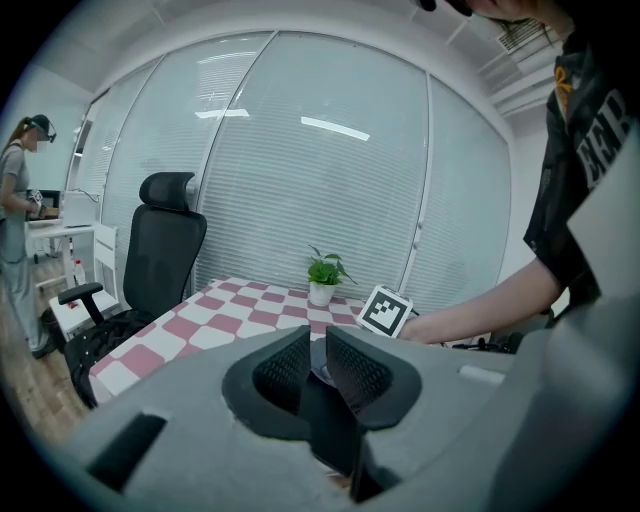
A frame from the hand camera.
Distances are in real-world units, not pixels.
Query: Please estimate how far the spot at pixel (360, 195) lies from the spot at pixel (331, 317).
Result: 542 millimeters.
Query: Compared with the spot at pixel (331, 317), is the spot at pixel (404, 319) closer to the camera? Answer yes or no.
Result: Yes.
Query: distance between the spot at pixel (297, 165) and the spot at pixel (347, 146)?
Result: 256 millimeters.
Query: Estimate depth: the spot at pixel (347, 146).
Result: 619 millimeters.
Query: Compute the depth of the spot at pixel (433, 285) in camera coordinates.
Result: 762 millimeters.
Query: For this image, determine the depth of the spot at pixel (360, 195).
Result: 662 millimeters.
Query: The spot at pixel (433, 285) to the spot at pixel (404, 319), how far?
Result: 795 millimeters.
